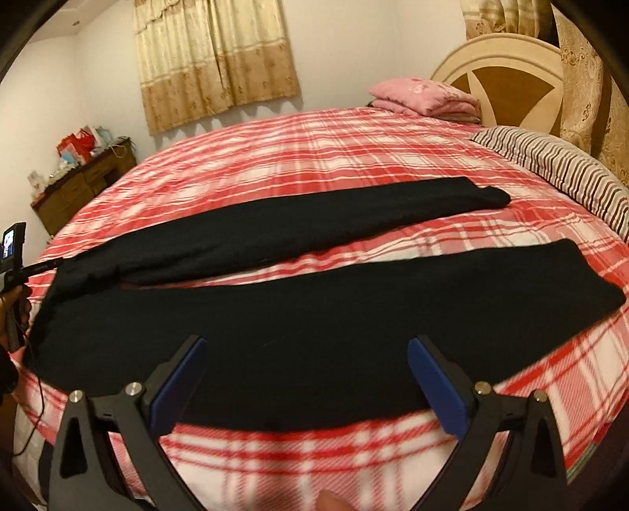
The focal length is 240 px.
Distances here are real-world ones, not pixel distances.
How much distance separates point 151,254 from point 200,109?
2.204 meters

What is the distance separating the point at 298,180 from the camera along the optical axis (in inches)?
16.10

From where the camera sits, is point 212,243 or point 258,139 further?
point 258,139

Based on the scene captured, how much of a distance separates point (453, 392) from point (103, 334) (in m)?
0.320

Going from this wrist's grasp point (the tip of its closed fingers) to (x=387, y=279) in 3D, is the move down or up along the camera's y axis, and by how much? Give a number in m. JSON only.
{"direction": "up", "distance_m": 0.027}

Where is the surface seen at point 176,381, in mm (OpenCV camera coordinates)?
(-50, 43, 76)

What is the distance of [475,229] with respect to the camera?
215 mm

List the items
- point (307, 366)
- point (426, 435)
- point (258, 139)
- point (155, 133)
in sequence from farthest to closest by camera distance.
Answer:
point (155, 133)
point (258, 139)
point (307, 366)
point (426, 435)

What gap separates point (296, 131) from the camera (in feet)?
2.490

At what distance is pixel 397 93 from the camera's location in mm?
920

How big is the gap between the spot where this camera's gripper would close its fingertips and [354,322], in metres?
0.056

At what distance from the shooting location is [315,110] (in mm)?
1875

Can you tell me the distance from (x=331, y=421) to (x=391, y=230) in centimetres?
20.7

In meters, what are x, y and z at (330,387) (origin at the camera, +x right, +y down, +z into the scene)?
(0.016, 0.078, 0.144)

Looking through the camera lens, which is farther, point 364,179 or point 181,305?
point 364,179

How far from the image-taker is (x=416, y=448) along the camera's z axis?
96 millimetres

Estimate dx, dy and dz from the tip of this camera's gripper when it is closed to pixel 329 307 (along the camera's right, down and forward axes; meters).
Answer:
(0.017, -0.006, 0.059)

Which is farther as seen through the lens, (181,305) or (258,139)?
(258,139)

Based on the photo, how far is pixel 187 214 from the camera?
38.5 cm

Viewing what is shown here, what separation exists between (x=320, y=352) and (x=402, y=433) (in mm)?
80

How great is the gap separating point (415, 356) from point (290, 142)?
68.9cm

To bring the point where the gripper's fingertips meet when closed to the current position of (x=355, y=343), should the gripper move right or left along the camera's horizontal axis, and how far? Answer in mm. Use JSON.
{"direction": "right", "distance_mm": 33}

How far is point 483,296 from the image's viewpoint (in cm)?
15.5

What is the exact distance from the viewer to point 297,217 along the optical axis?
29.6 cm

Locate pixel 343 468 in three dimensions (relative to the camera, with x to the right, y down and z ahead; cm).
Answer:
(2.1, 11.6, 10.3)

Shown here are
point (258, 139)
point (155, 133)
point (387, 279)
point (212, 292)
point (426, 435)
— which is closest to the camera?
point (426, 435)

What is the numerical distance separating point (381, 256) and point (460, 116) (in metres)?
1.138
